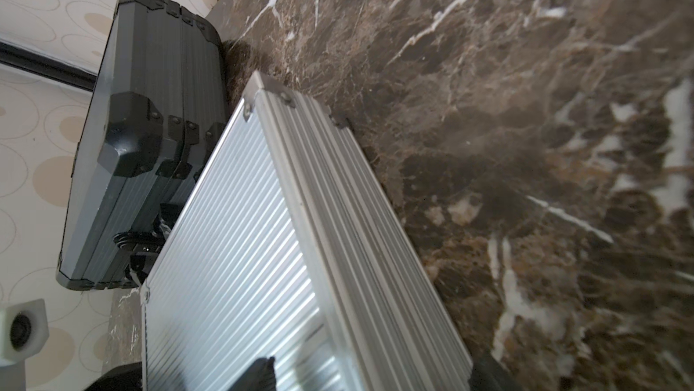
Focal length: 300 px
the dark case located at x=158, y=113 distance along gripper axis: 198 millimetres
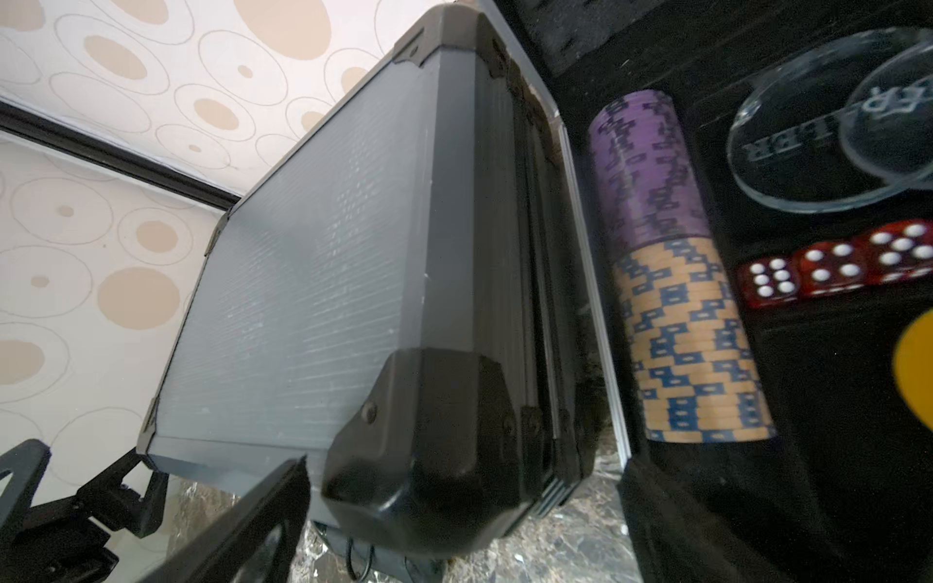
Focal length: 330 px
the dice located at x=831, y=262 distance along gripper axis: 44 millimetres
